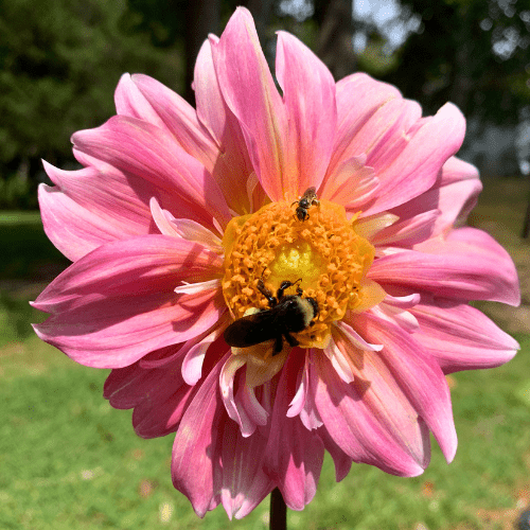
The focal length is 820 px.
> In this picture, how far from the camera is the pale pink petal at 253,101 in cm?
about 17.9 cm
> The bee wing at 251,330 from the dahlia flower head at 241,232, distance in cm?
about 2.3 cm
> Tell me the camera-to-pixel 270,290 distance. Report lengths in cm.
about 18.4 cm
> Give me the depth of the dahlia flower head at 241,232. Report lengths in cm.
about 18.4 cm
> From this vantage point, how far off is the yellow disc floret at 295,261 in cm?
about 18.8 cm
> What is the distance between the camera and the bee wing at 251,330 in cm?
about 17.5 cm
